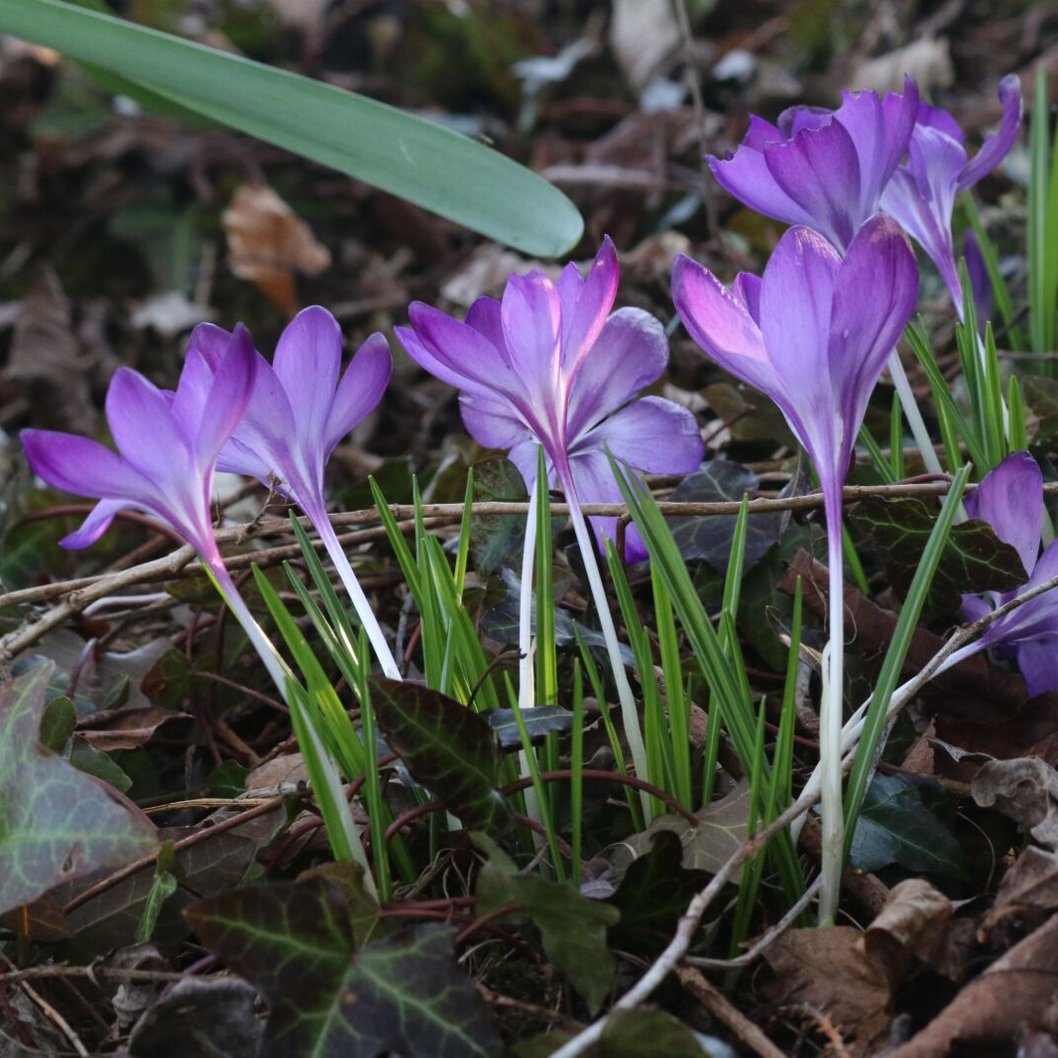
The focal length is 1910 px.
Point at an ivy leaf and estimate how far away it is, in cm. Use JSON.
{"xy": [23, 822], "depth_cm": 27.7}
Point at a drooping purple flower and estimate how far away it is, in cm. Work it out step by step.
Position in the image: (561, 381)
Edges: (415, 301), (691, 470)
Span in the image = sqrt((691 - 415)^2 + (470 - 301)^2) = 324 px
True span: about 5.1 cm
Depth = focal length * true span / span in the image = 1910 * 5.1 / 324 = 30.1 cm
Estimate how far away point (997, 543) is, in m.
0.30
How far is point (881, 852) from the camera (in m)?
0.29
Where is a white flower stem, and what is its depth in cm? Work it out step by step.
Position in the image: (831, 724)
Edges: (831, 923), (834, 492)
Span in the image = sqrt((834 - 831)^2 + (923 - 492)^2) = 431 px
True span: about 6.1 cm
Depth = focal length * true span / span in the image = 1910 * 6.1 / 431 = 27.0 cm
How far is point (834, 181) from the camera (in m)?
0.31
